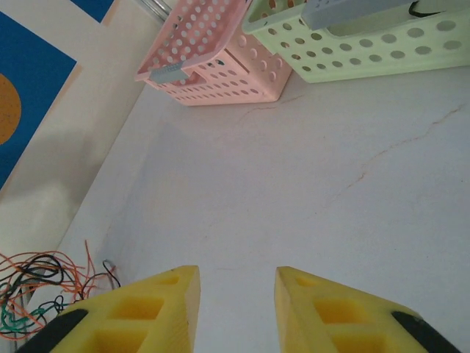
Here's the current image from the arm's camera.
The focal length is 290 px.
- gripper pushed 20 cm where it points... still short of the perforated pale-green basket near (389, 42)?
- Nope
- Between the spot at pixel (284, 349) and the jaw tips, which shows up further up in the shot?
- The jaw tips
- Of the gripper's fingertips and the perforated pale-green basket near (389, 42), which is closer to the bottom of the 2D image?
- The gripper's fingertips
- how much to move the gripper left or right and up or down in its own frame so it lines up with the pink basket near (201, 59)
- Left 31 mm, then up 51 mm
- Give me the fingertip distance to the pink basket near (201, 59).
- ~207 mm
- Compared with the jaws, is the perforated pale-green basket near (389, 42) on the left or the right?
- Right
